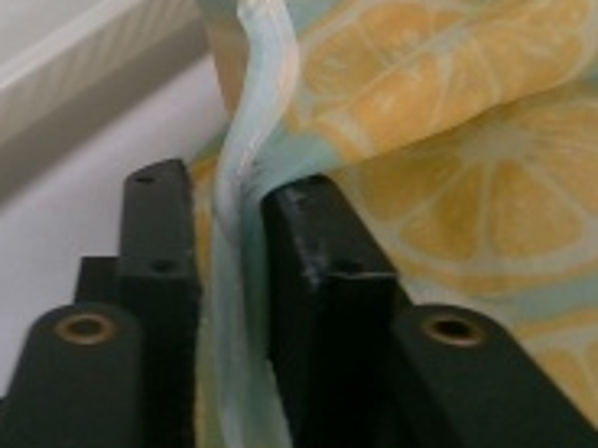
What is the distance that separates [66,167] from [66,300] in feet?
0.110

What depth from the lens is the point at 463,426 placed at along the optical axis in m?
0.064

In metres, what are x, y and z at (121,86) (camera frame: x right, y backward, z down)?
(-0.046, -0.180, -0.036)

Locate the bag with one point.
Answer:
[505, 128]

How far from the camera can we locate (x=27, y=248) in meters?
0.151

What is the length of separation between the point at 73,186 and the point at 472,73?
9.3cm

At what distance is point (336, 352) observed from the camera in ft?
0.267

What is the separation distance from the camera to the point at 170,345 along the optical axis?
81mm

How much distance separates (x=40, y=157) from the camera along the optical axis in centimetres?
16.1

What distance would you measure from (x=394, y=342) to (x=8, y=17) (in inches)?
5.52

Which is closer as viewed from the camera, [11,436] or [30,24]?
[11,436]

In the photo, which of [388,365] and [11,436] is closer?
[11,436]

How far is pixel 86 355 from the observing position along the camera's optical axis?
6.7 centimetres

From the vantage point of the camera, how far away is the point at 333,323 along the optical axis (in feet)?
0.263

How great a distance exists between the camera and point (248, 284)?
95mm

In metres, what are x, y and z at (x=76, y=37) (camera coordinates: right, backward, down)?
(-0.044, -0.135, -0.037)

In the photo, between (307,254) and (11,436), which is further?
(307,254)
